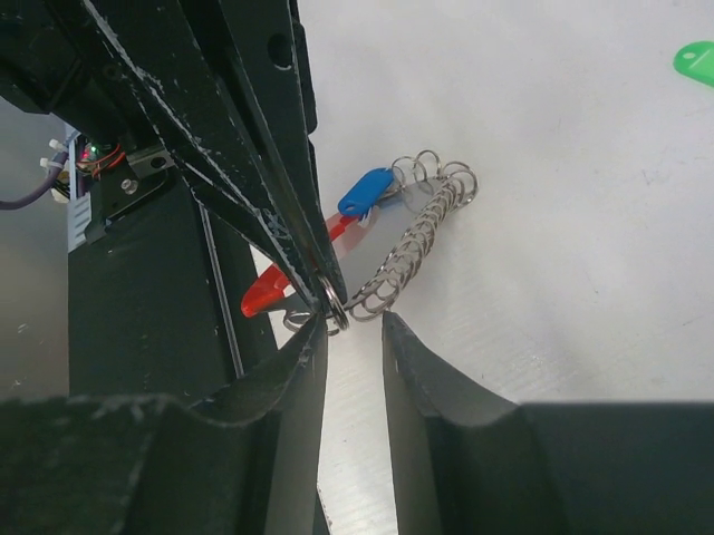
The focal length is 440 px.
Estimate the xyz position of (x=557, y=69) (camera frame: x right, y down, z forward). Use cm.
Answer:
(12.4, -12.7, 26.8)

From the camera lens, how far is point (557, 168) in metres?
0.245

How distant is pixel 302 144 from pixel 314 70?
252 mm

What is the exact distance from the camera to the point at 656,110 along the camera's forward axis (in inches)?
9.29

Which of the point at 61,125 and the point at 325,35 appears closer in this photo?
the point at 325,35

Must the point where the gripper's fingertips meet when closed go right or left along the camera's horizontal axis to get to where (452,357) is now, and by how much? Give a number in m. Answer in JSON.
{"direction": "right", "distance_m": 0.051}

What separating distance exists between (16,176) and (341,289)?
0.499 metres

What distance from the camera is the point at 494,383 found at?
8.49 inches

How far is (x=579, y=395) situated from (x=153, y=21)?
21.6cm

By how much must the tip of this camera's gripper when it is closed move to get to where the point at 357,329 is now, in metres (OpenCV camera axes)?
(0.001, 0.015, 0.104)

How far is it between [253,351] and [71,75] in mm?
248

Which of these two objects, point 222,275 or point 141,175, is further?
point 141,175

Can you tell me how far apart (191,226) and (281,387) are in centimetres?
27.8

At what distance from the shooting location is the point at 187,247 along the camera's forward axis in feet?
1.066

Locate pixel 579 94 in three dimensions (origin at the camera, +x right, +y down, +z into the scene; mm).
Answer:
(132, -107, 257)

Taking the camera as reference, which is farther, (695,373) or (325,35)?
(325,35)

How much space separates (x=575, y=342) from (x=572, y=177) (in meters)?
0.093

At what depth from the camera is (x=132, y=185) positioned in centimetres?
36.1

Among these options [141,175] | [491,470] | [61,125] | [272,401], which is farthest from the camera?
[61,125]

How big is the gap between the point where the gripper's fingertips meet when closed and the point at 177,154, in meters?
0.089

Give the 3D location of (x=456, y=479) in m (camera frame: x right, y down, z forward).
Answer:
(0.012, 0.025, 0.053)

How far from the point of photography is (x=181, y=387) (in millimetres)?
280

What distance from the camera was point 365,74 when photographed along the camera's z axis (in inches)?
12.90

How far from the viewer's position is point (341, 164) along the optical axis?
0.995 feet

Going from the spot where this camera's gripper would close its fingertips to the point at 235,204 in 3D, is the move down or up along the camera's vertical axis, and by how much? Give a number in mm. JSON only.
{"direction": "up", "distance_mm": 44}

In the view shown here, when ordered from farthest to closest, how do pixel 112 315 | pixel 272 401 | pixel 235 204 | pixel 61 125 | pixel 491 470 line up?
1. pixel 61 125
2. pixel 112 315
3. pixel 235 204
4. pixel 272 401
5. pixel 491 470

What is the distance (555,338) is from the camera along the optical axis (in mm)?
213
